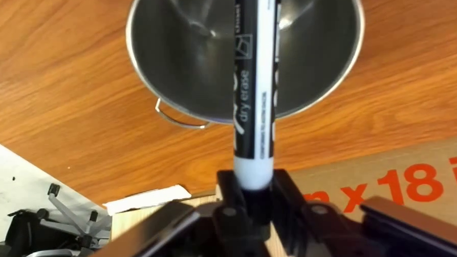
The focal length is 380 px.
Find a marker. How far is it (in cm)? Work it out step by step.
Location: (249, 109)
Endpoints: (233, 78), (277, 79)
Size in pixels = sqrt((277 - 233)^2 + (79 - 78)^2) = 44 px
Real size ≈ 1.7 cm
Distance = focal length * real size / size in pixels = 380 * 1.7 / 44 = 14.7 cm
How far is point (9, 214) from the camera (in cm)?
222.4
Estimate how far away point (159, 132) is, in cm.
31.9
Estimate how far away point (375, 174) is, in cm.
30.3
